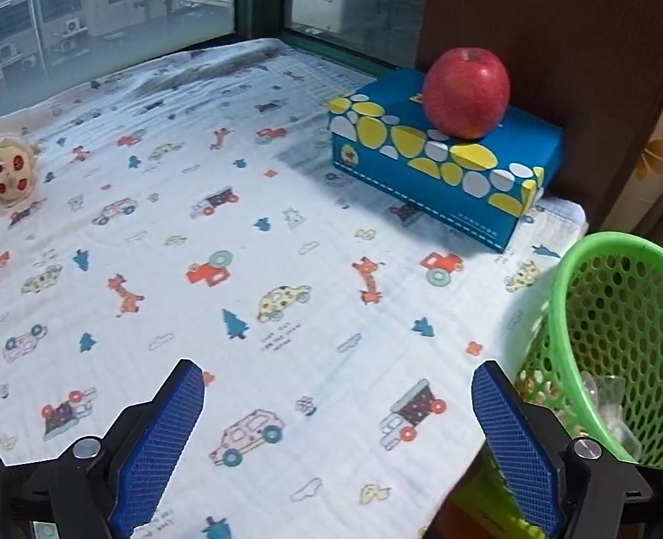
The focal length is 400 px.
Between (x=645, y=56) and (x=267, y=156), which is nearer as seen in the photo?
(x=645, y=56)

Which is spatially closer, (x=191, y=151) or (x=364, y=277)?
(x=364, y=277)

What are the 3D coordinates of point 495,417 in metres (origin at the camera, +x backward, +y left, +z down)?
(-0.097, -0.044, 0.040)

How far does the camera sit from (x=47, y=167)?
1.443 ft

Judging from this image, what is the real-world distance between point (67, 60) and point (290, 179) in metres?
0.501

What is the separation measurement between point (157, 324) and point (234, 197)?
0.165 meters

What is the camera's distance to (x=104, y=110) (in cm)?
54.4

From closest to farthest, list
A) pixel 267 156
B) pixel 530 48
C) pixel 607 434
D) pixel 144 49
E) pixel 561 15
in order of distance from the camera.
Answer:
1. pixel 607 434
2. pixel 561 15
3. pixel 530 48
4. pixel 267 156
5. pixel 144 49

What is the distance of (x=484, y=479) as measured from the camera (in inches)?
15.46

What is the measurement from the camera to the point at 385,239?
380 millimetres

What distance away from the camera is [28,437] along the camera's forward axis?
224 millimetres

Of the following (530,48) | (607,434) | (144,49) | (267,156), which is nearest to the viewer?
(607,434)

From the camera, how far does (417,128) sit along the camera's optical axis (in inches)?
14.21

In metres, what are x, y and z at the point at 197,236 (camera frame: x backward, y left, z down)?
(-0.373, 0.129, -0.032)

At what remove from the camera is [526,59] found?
37.2 centimetres

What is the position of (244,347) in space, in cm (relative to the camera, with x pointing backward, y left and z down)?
(-29.8, 6.6, 6.0)

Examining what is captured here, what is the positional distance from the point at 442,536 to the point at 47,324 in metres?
0.551

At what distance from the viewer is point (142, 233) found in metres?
0.371

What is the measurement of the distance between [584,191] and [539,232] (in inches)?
3.80

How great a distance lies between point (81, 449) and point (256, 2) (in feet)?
2.863

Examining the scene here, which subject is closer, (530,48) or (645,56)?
(645,56)

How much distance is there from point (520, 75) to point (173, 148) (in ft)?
1.428

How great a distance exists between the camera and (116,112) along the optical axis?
540mm
